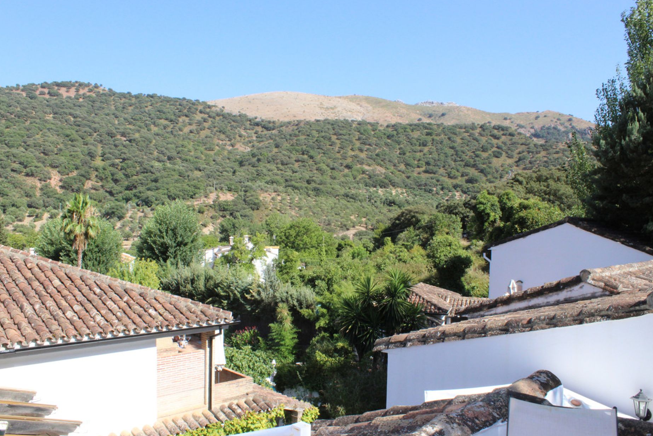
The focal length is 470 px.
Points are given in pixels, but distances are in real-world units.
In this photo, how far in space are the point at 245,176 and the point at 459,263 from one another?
152 feet

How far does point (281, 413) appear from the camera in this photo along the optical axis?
10.9 meters

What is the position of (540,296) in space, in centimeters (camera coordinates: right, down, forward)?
(337, 124, 741)

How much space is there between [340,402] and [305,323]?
29.2 ft

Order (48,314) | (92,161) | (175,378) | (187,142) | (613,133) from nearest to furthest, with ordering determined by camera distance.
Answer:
(48,314), (175,378), (613,133), (92,161), (187,142)

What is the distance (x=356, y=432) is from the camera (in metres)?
3.70

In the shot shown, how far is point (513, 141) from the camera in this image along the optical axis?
79862mm

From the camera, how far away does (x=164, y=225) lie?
88.0 ft

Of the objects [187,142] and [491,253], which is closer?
[491,253]

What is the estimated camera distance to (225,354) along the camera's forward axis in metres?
16.6

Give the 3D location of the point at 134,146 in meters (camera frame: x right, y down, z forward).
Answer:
(-27.79, -10.30, 67.76)

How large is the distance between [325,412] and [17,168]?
5413cm

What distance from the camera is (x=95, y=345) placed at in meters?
8.37

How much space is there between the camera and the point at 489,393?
12.6ft

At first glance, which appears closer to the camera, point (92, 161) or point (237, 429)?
point (237, 429)

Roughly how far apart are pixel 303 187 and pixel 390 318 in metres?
52.1

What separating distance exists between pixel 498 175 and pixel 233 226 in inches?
1593

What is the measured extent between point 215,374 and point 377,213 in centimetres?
4920

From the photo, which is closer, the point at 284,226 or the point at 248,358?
the point at 248,358

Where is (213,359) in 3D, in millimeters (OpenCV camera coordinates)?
(-2567, 3221, 10664)

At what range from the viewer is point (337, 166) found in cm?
7373

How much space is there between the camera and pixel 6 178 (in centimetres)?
5009

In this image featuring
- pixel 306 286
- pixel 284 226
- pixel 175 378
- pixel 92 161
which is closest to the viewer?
pixel 175 378
